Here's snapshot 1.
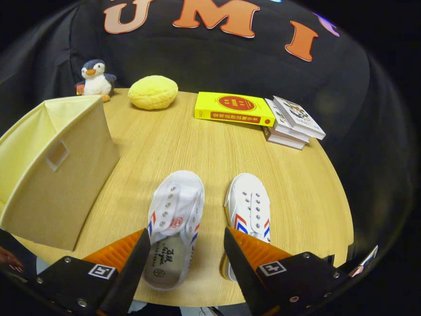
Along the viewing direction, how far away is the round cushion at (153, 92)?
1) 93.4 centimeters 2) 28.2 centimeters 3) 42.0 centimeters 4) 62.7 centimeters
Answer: 3
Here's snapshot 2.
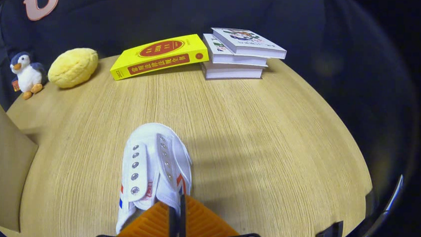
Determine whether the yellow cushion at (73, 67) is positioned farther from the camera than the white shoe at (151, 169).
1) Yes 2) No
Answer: 1
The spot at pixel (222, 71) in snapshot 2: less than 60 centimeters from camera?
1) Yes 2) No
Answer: 1
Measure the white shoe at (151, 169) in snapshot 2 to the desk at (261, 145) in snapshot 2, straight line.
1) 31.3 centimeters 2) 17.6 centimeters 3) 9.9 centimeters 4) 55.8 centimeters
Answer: 2
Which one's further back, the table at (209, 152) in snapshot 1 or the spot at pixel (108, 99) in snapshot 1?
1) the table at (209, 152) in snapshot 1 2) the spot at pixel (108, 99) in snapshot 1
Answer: 2
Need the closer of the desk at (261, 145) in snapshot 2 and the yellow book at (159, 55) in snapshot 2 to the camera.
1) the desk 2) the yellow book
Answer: 1
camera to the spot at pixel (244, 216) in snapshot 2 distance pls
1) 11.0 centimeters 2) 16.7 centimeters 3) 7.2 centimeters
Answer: 2
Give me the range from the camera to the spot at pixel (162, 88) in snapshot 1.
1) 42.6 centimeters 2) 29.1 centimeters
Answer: 1
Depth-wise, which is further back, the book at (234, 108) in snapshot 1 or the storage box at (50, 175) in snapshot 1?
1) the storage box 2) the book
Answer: 2
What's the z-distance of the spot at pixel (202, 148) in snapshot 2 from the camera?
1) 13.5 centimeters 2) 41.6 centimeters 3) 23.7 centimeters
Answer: 3
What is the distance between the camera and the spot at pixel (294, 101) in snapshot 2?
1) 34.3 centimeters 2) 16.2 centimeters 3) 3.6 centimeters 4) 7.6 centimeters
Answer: 1
